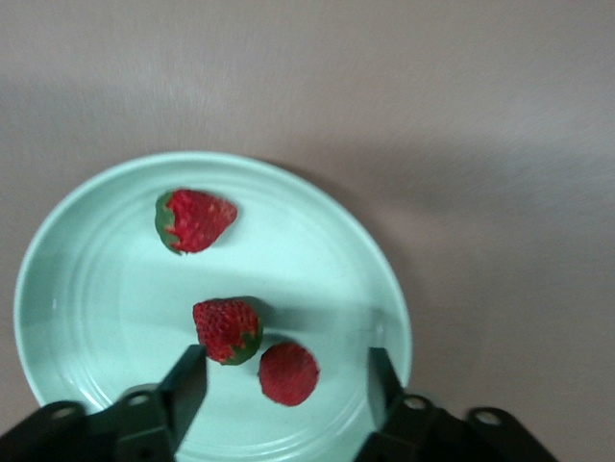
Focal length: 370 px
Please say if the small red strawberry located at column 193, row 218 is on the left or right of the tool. Left.
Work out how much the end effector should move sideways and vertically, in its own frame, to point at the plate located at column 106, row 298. Left: 10.2 cm / up: 2.4 cm.
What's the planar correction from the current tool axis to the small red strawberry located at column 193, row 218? Left: 4.2 cm / up: 6.9 cm.
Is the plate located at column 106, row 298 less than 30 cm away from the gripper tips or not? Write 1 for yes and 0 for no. 1
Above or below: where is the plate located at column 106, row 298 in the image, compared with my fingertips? Above.
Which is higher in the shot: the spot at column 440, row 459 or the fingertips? The fingertips.
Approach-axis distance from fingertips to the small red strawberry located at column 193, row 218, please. 0.8 cm.
